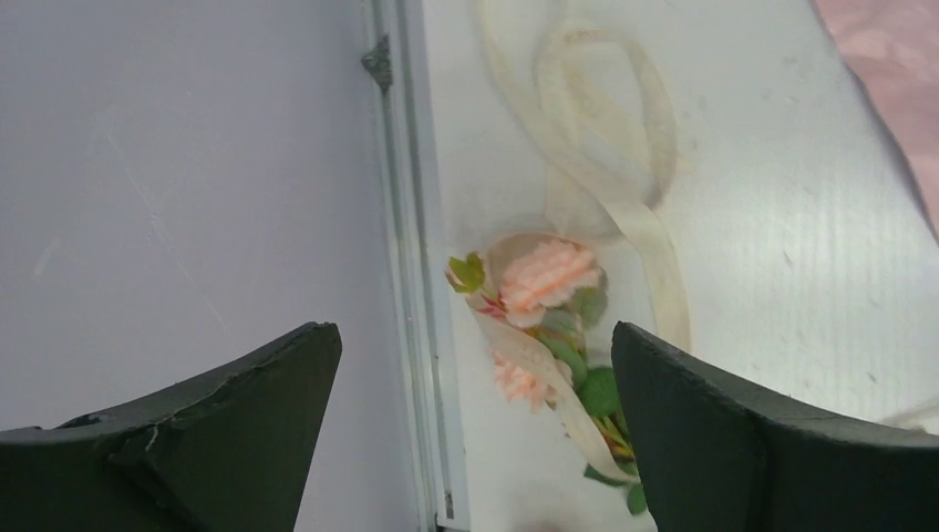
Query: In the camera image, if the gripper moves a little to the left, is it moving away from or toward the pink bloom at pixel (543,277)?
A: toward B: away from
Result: B
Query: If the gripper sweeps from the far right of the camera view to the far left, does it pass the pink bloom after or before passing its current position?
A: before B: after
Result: A
